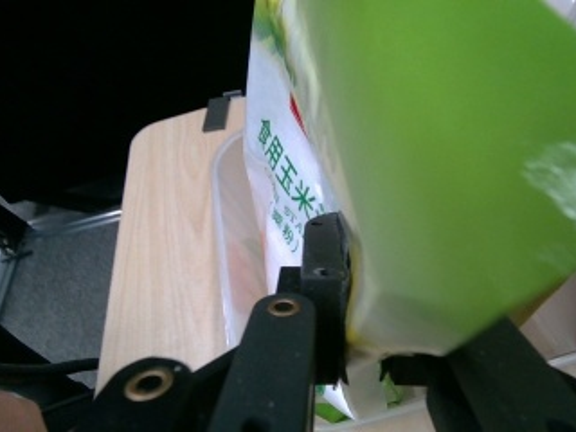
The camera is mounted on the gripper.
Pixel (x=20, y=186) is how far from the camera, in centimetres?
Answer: 110.2 cm
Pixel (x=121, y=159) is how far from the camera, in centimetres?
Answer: 104.9 cm
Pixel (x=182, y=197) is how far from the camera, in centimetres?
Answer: 32.6 cm
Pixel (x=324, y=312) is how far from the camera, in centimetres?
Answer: 7.8 cm
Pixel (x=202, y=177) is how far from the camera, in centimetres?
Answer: 33.4 cm
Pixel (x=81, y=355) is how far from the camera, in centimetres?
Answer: 100.5 cm
